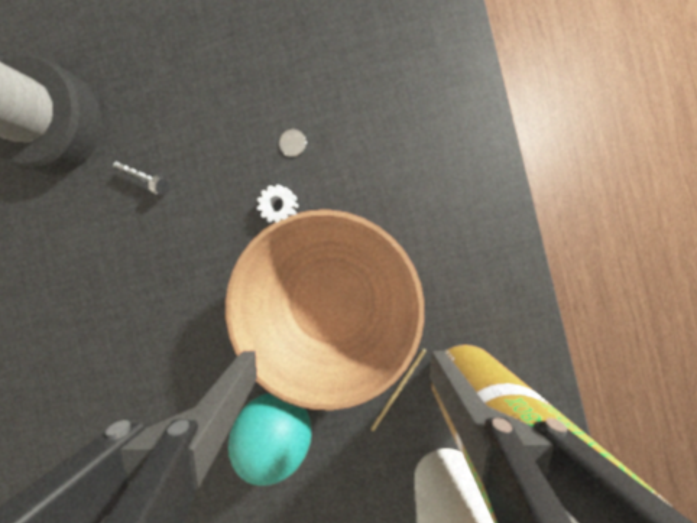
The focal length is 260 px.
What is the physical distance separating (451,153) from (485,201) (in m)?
0.05

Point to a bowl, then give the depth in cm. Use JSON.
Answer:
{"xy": [326, 309], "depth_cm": 21.2}

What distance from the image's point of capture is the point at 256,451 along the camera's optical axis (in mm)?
165

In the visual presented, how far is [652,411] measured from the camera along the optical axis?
84.6 cm

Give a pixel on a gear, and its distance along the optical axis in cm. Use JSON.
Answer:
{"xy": [272, 200], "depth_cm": 21.6}

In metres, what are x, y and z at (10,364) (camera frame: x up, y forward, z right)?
(-0.093, 0.246, -0.304)

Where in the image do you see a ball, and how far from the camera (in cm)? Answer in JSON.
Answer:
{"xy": [269, 439], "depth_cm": 16.8}

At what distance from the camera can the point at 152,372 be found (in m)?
0.23

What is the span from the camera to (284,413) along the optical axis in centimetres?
18.0

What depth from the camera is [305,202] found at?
0.22 m

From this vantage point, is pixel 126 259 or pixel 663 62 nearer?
pixel 126 259

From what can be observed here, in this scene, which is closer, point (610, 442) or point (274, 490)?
point (274, 490)

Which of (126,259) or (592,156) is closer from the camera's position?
(126,259)

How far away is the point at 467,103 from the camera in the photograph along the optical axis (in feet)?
0.67

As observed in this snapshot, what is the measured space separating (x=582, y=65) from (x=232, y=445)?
1345 mm

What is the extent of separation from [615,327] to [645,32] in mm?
975

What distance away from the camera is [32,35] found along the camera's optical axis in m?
0.24

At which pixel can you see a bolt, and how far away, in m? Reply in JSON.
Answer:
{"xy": [155, 182], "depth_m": 0.215}

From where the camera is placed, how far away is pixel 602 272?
86.0 cm

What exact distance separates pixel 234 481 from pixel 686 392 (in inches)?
54.77

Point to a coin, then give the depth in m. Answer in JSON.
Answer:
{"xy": [292, 143], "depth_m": 0.216}

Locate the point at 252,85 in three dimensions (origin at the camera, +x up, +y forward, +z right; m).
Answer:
(0.145, 0.221, -0.078)
